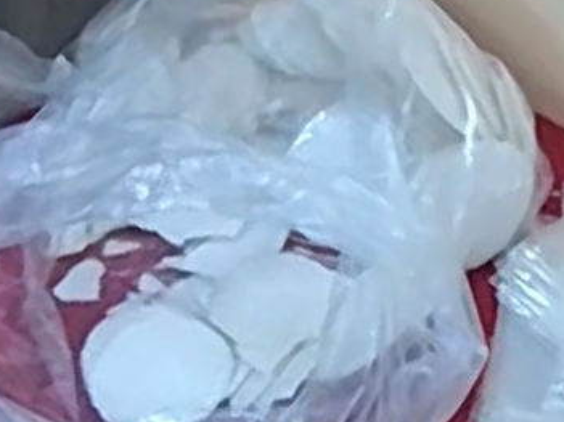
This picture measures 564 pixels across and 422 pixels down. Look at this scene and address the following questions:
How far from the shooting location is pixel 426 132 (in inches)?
25.09

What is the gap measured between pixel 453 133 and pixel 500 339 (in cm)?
11.9

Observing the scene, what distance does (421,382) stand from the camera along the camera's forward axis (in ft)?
1.831

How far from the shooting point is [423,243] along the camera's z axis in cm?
61.2

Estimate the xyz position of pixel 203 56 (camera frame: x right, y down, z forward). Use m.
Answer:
(-0.050, -0.101, 0.757)

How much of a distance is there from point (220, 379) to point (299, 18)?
0.769ft

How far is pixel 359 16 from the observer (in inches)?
26.33

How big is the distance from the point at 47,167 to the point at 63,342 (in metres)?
0.117

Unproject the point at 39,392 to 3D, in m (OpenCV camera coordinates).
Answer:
(-0.124, 0.093, 0.617)

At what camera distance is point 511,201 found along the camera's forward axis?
2.153 ft

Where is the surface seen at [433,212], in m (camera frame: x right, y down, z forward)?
(0.082, 0.001, 0.622)

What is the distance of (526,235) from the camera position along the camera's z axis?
2.260 ft

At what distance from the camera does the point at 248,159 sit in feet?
1.786

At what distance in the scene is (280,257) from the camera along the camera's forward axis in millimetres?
674

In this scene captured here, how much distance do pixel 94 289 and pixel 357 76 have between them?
0.196 m

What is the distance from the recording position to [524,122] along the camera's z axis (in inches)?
26.70
